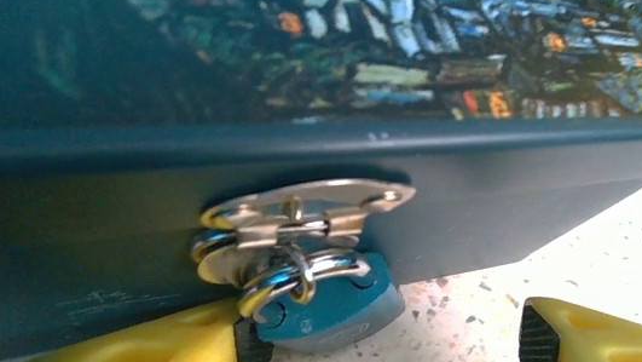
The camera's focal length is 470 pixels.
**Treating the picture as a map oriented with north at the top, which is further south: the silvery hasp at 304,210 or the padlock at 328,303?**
the padlock

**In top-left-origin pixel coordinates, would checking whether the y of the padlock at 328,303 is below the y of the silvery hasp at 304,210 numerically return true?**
no

